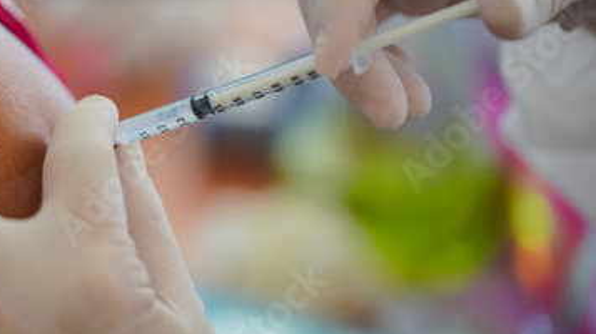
| the syringe at (272, 82) distance from lens (centimetres) | 26 |
| distance between the spot at pixel (65, 303) and the syringe at (272, 82) (centimetres) | 8 |
| the spot at pixel (60, 201) distance from lens (centimetres) | 23 |
